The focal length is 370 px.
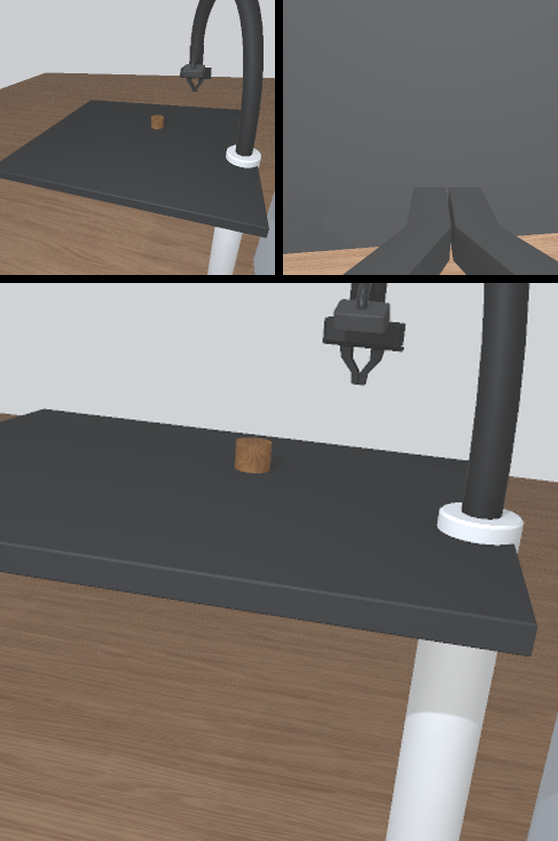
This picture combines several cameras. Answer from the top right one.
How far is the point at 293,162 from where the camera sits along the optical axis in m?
0.229

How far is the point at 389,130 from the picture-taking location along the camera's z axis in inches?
8.62

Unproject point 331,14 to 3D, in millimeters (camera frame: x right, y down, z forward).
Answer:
(-46, -63, 184)

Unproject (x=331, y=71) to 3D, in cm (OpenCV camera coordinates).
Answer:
(-4.9, -3.7, 19.9)

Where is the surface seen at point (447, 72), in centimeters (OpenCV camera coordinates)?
(1.5, -3.6, 20.1)

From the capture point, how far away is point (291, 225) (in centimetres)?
25.5

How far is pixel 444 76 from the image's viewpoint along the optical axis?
0.665ft

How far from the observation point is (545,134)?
0.223m

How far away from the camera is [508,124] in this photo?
219 mm

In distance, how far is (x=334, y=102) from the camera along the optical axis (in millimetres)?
209

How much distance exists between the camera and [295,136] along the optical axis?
220 millimetres

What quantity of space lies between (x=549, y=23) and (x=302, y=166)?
0.166 metres

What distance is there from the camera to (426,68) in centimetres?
20.0
